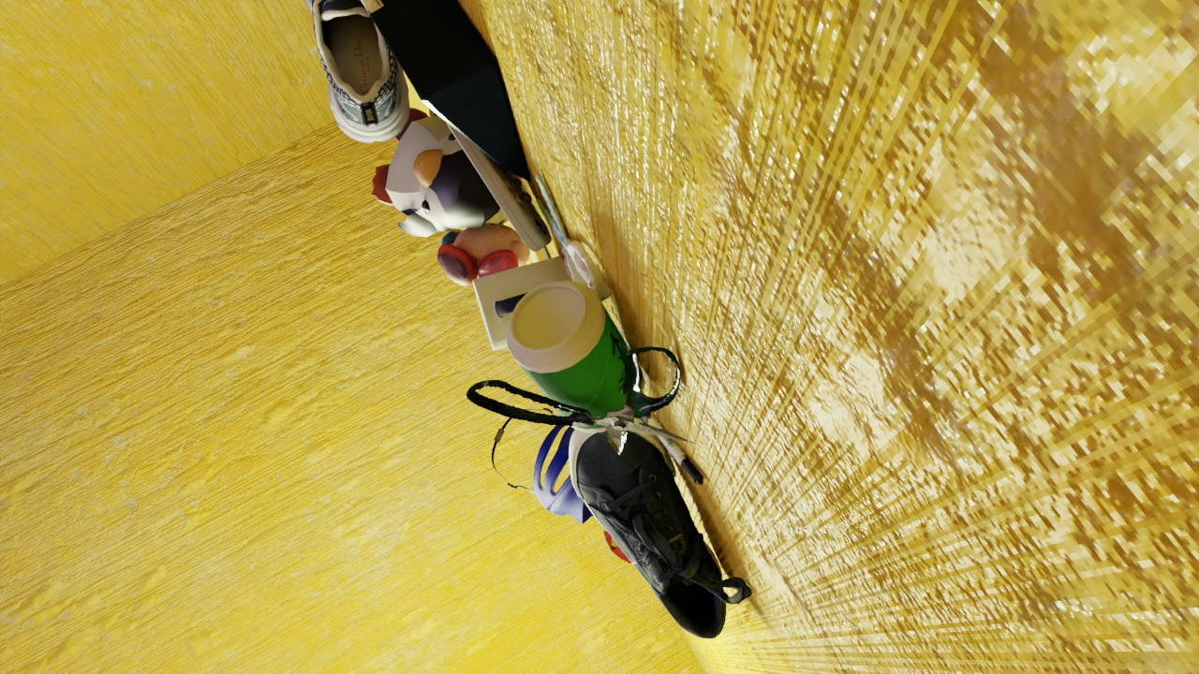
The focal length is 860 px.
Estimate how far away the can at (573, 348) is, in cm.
75.7
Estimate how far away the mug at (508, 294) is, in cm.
90.0
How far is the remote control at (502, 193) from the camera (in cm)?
84.6
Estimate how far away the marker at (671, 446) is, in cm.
84.3
